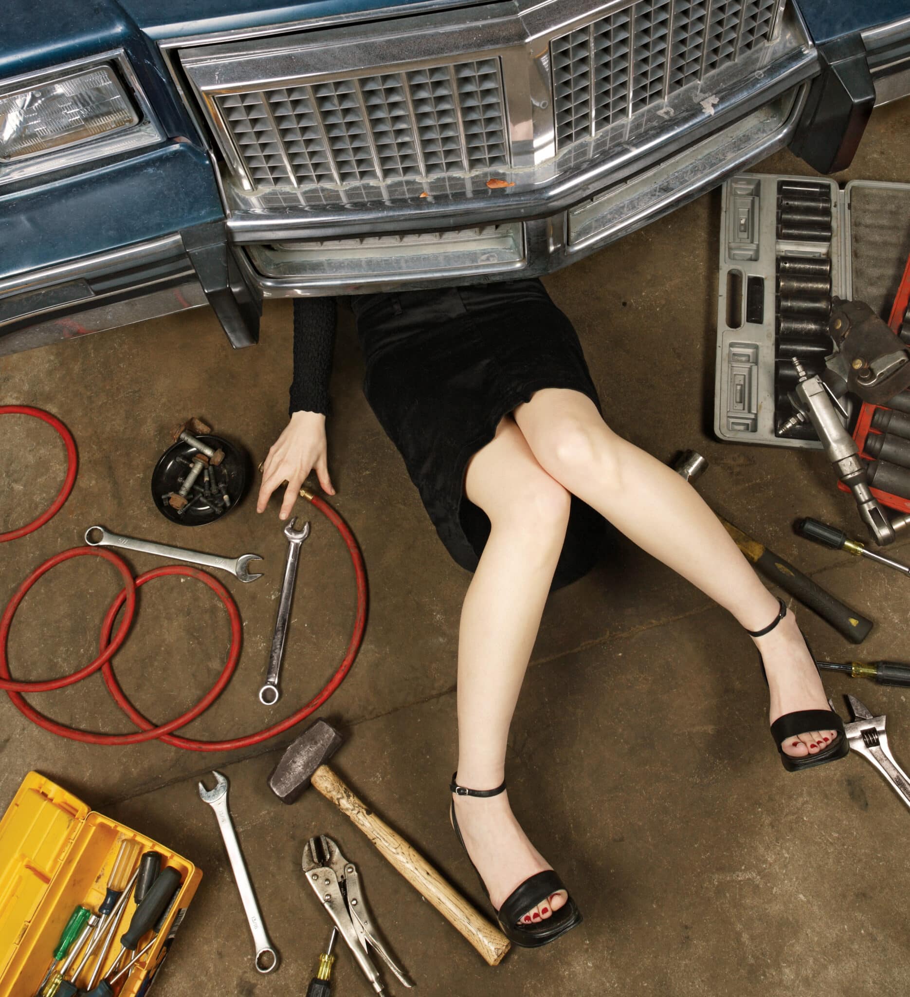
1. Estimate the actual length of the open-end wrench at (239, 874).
It's about 0.25 m long.
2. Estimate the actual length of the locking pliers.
It's about 0.21 m long.
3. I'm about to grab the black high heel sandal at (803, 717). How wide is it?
Approximately 0.07 m.
